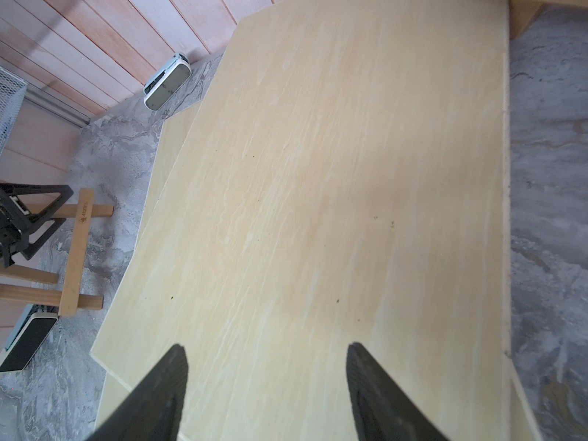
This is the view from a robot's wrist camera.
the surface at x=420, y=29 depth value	21.8 centimetres
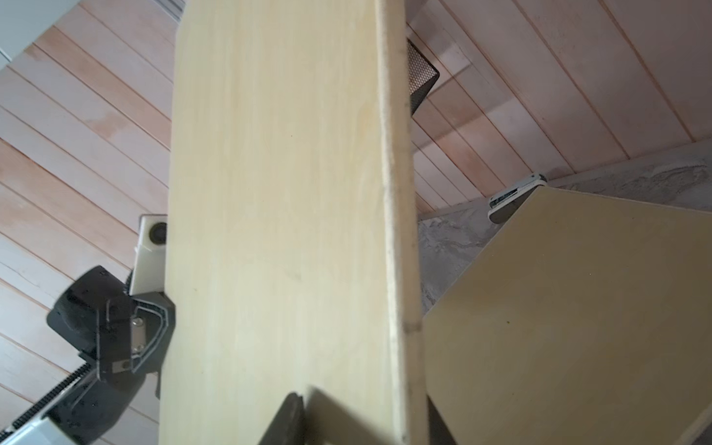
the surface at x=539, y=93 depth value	47.7 centimetres
